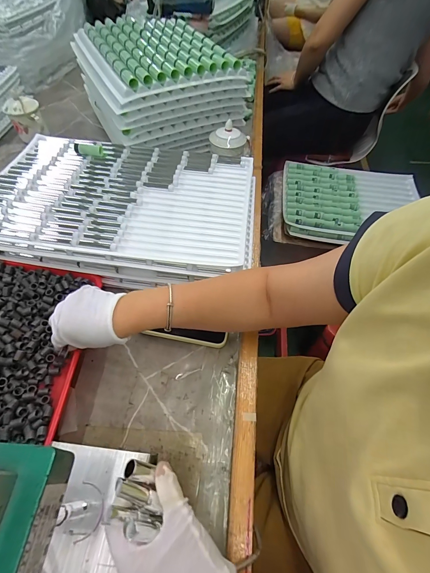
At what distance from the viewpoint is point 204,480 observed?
1.197 ft

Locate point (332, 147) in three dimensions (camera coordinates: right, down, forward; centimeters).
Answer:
(51.6, -61.0, 121.4)

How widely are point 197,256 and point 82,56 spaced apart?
2.134 feet

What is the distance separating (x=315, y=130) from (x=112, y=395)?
1208mm

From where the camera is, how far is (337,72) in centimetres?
95.9

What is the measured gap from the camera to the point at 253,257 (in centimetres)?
54.9

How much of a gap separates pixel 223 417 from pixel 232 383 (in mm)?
52

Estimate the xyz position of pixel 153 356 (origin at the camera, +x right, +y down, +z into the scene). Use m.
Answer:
(-0.100, 0.114, 0.458)

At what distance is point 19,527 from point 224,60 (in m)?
0.776

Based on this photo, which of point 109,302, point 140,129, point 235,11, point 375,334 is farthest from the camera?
point 235,11

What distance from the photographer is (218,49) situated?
0.624 m

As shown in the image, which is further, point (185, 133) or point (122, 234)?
point (185, 133)

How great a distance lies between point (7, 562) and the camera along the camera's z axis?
13.6cm

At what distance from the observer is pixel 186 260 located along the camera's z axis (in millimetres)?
446

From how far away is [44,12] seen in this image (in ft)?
3.070

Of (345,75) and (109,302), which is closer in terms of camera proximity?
(109,302)

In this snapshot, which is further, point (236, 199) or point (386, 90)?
point (386, 90)

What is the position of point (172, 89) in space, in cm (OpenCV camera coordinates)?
(-8.8, -40.9, 57.8)

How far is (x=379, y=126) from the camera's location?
1.092m

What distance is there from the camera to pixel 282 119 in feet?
3.670

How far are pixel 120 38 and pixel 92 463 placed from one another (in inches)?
35.20

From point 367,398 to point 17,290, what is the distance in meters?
0.503

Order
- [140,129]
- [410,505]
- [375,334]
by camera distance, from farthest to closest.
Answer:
[140,129] > [375,334] > [410,505]
